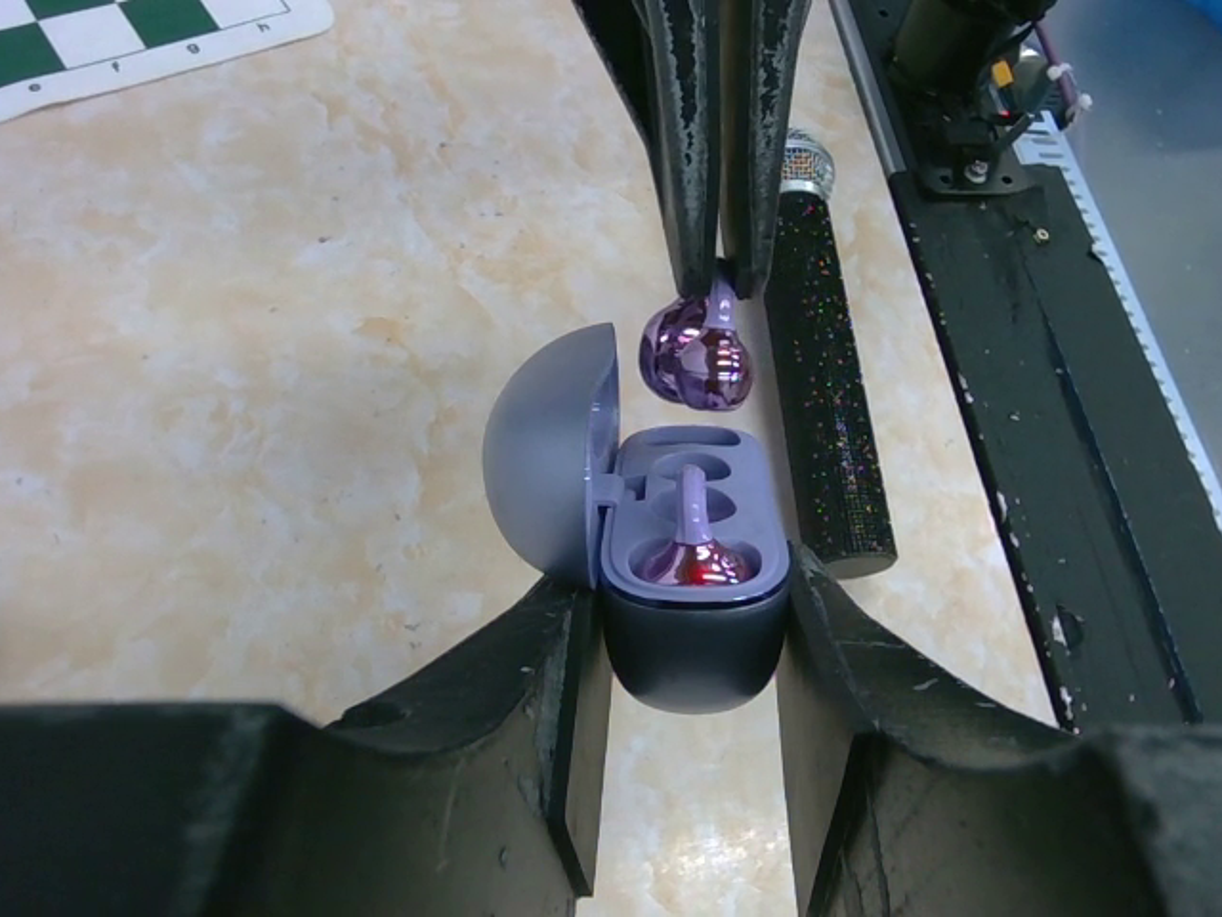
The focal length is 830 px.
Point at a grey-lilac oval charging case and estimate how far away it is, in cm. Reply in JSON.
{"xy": [579, 491], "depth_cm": 10.8}
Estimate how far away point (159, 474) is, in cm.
32.7
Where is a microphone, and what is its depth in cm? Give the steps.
Position in the image: (842, 514)
Endpoints: (774, 361), (857, 347)
Size in pixels = √((857 − 774)² + (361 − 347)²) = 84 px
Physical size ≈ 3.8 cm
Distance from the camera = focal length × physical size ÷ size in pixels = 830 × 3.8 ÷ 84 = 37.5 cm
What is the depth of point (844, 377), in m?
0.368
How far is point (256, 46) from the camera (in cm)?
43.1
